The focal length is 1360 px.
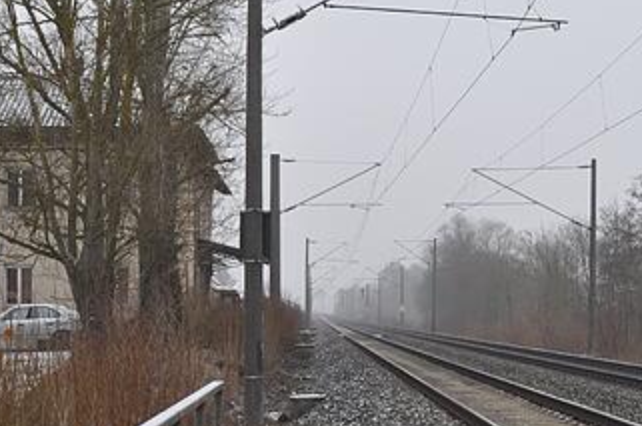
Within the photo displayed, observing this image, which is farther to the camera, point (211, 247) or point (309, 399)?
point (211, 247)

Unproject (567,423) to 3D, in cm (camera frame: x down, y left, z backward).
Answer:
(299, -349, -1907)

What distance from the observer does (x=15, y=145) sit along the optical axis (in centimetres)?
2690

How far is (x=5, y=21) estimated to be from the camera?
25929 millimetres

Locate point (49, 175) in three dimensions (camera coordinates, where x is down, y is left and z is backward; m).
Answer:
(-0.71, 5.03, -25.88)

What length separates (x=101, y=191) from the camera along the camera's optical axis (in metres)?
25.1

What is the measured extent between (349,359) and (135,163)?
1695cm

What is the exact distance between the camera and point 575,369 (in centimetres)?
3466

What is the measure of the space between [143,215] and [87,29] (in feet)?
12.3

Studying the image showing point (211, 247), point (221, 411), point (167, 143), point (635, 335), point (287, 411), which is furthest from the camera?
point (635, 335)

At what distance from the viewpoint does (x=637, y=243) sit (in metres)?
62.0

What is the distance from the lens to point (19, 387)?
29.0ft

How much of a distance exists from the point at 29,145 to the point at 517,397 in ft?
34.4

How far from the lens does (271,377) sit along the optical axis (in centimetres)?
2933

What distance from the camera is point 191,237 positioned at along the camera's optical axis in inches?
1108

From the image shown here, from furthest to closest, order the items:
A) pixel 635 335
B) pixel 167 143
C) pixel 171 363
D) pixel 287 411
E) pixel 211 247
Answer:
pixel 635 335, pixel 211 247, pixel 167 143, pixel 287 411, pixel 171 363

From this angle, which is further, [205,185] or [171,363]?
[205,185]

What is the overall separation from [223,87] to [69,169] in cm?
363

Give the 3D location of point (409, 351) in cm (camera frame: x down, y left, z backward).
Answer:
(495, -316, -4868)

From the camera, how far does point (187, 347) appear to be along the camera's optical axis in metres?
15.5

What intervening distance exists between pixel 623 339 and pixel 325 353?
13.0 metres

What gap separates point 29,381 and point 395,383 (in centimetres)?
2009

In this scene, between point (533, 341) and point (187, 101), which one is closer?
point (187, 101)
